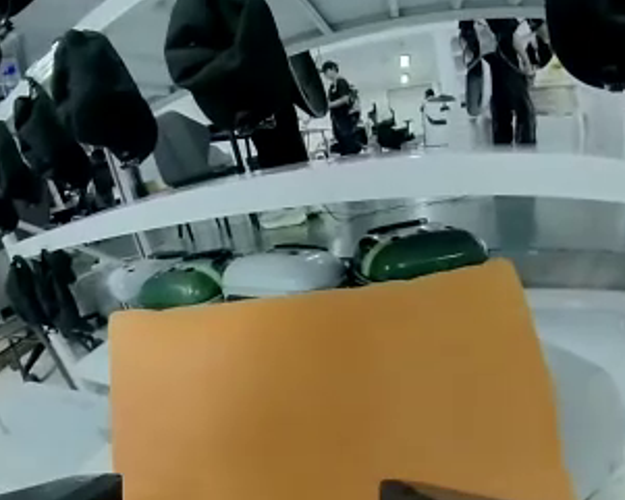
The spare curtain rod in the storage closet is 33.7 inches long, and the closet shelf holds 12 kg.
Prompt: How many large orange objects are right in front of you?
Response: There is one large orange object in front of me.

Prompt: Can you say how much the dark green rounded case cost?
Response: I can't tell its price from a photo.

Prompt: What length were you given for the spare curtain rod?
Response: 33.7 inches.

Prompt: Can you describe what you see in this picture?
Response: A large flat orange object fills the foreground, with green and pale rounded cases on a shelf behind it, dark cloth-like items above, and people standing in a bright room in the background.

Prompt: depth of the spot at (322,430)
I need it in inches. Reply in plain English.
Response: Approximately 9.6 inches.

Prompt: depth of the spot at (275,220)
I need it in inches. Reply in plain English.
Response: Maybe 77.2 inches.

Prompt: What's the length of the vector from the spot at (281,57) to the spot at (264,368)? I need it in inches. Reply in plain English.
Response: About 14.9 inches, straight-line.

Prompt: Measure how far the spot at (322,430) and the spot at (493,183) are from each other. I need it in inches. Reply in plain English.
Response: Roughly 14.1 inches in a straight line.

